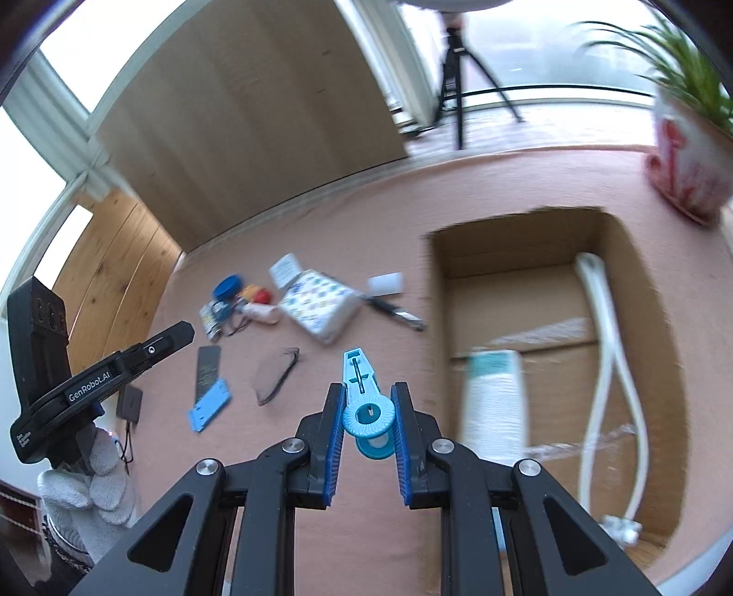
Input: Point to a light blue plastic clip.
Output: <362, 376>
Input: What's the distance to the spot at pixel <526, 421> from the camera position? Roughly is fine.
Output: About 15 cm
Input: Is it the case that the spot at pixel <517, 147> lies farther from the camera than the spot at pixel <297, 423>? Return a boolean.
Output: True
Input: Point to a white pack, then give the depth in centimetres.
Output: <494, 404>, 16 cm
